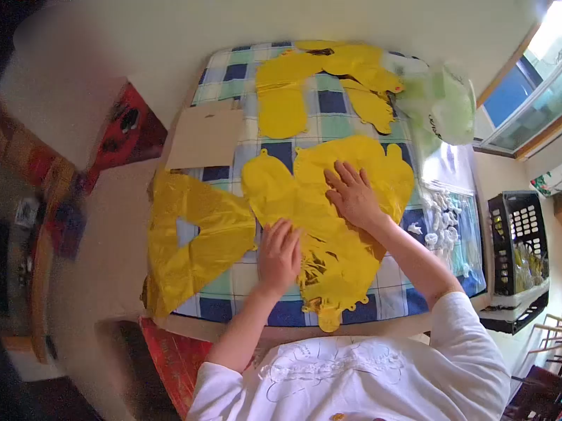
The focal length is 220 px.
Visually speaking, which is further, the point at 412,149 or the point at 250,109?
the point at 250,109

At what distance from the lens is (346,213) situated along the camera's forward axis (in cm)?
43.3

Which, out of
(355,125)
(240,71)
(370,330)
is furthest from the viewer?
(240,71)

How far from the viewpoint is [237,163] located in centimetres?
48.4

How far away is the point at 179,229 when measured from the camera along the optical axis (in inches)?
18.09

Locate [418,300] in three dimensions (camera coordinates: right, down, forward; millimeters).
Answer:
(293, 201, 371)

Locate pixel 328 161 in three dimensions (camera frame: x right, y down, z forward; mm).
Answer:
(107, -112, 474)

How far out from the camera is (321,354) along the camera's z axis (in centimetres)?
31.1

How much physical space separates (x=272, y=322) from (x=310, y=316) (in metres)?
0.077

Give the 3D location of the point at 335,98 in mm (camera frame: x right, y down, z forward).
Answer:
(145, -309, 525)

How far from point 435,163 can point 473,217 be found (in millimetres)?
190

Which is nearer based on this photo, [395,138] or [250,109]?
[395,138]

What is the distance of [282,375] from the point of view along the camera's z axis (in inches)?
9.80

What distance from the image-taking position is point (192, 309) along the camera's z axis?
0.411 metres

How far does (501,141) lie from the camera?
1.297 m

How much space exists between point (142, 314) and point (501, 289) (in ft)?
3.452

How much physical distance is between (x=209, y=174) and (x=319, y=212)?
26.9 centimetres

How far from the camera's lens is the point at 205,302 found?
0.412 meters

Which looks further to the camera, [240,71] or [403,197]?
[240,71]

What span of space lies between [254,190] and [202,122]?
25.6 cm

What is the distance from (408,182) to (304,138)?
0.271 meters

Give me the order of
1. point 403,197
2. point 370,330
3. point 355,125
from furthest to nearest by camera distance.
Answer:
point 355,125 → point 403,197 → point 370,330

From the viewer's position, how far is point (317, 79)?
1.815 feet
